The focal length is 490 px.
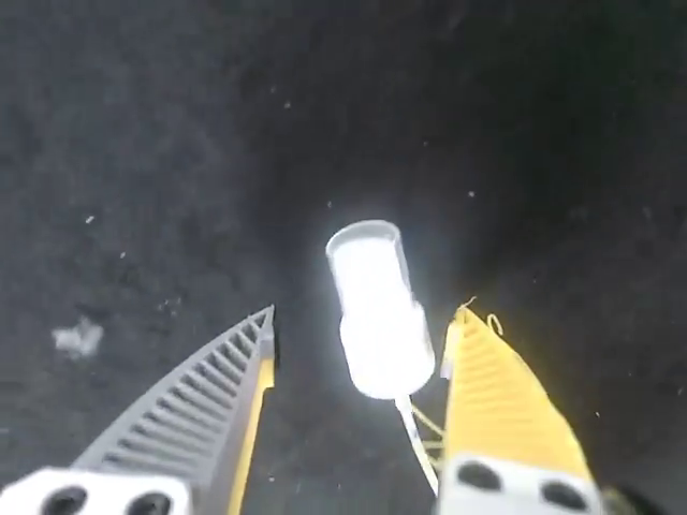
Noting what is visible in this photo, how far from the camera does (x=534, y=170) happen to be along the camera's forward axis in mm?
115

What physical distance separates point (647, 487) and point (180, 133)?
23.1cm

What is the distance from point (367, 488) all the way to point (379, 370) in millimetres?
104

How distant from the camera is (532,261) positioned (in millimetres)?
131

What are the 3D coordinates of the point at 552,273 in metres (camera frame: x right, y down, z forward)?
(0.061, 0.006, 0.134)

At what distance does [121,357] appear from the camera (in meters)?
0.146

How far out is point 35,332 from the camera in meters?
0.137

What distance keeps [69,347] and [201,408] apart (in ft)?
0.232

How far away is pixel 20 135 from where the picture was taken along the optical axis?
0.345 feet

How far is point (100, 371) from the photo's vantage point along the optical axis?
0.486ft

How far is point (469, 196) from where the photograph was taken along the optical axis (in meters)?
0.119

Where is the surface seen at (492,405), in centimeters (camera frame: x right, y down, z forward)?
(3.1, 2.9, 9.3)

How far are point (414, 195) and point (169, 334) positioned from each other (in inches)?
3.16

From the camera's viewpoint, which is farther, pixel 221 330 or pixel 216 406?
pixel 221 330

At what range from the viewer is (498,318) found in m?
0.143

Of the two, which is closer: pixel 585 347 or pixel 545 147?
pixel 545 147

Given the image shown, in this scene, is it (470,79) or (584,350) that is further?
(584,350)

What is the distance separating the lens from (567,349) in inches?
5.98

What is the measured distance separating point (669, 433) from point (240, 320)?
0.543ft

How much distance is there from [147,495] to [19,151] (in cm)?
8.0

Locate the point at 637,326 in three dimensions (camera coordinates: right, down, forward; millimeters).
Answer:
(93, 23, 148)
